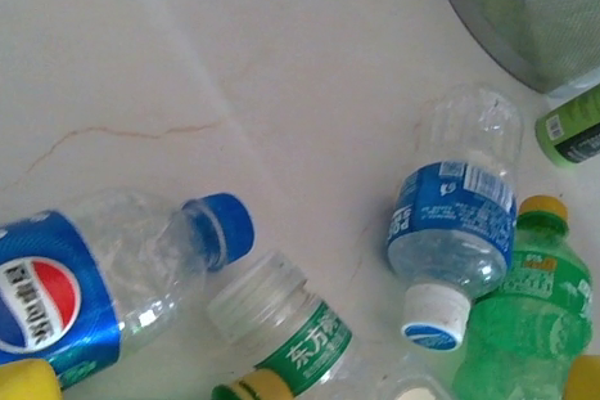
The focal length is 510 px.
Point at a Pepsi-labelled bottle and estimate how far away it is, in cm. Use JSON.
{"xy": [73, 286], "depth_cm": 15.0}
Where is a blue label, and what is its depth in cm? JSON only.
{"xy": [19, 292], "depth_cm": 14.1}
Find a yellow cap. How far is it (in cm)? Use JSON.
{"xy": [262, 390], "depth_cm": 18.0}
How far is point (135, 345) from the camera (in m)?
0.168
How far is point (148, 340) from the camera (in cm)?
17.2
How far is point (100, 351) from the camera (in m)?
0.158
